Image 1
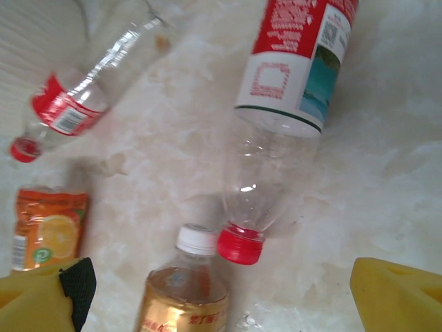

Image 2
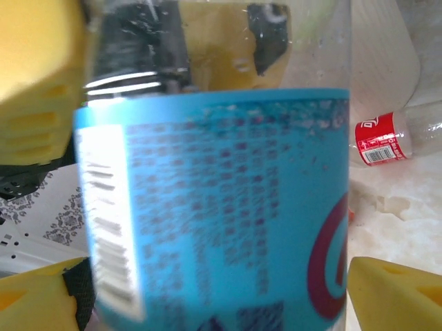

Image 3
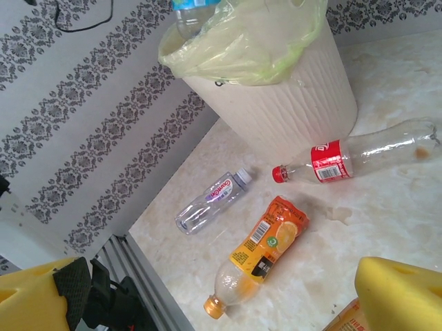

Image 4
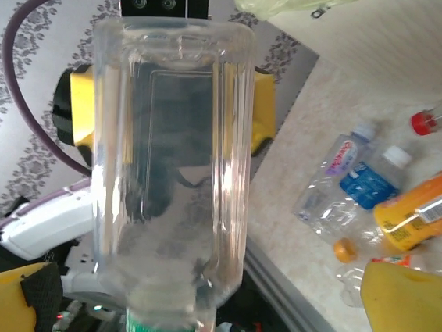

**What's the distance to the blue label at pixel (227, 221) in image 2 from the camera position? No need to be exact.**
The distance between the lens and the blue label at pixel (227, 221) in image 2 is 2 inches.

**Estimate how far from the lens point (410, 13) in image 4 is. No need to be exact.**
Seen from the camera, point (410, 13) in image 4 lies at a depth of 13 inches.

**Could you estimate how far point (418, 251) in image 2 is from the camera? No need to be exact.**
Relative to the camera, point (418, 251) in image 2 sits at a depth of 11 inches.

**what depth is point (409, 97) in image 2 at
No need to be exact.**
Point (409, 97) in image 2 sits 15 inches from the camera.

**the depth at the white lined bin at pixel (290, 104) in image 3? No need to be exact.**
The estimated depth of the white lined bin at pixel (290, 104) in image 3 from the camera is 16 inches.

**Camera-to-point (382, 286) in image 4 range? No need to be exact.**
From where the picture was taken, point (382, 286) in image 4 is about 3 inches away.

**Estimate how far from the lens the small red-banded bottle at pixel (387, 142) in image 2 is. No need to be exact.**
The picture puts the small red-banded bottle at pixel (387, 142) in image 2 at a depth of 13 inches.

